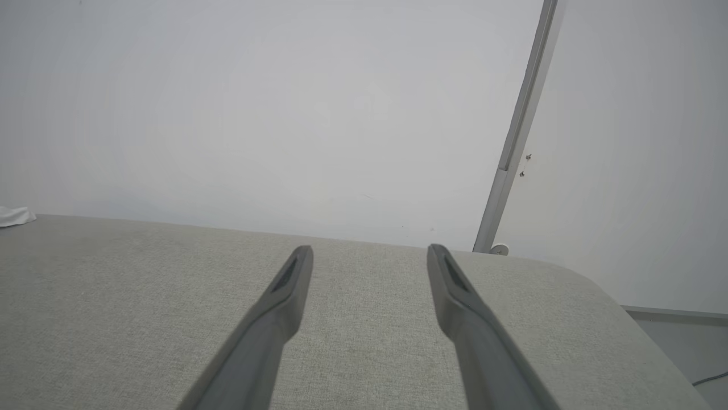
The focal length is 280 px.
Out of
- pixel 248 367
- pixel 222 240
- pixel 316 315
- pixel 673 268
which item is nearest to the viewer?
pixel 248 367

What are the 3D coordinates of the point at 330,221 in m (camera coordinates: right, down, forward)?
(-0.068, 0.036, 0.596)

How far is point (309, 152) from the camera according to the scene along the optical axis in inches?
21.25

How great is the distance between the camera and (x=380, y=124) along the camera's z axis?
0.52 metres

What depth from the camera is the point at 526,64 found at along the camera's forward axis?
478 mm

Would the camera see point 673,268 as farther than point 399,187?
Yes

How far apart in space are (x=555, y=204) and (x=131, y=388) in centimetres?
75.3

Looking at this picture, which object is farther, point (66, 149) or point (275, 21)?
point (66, 149)

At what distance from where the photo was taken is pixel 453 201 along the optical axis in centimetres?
57.5

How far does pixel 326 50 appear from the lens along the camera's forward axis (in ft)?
1.54

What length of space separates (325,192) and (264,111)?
7.37 inches

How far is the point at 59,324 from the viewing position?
274mm

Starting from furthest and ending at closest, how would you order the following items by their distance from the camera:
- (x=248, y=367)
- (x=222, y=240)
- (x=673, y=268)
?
(x=673, y=268), (x=222, y=240), (x=248, y=367)

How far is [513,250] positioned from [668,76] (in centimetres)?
45.8

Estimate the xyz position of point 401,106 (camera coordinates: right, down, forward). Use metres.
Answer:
(0.069, -0.176, 0.504)

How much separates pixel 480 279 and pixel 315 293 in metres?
0.22

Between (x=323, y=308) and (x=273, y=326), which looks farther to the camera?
(x=323, y=308)

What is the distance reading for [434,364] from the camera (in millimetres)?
257

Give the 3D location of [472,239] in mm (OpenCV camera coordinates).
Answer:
(239, 77, 610)

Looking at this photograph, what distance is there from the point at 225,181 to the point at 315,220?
197mm

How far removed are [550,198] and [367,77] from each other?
47.2cm

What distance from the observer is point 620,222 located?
63.3 centimetres

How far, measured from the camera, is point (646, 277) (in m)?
0.69
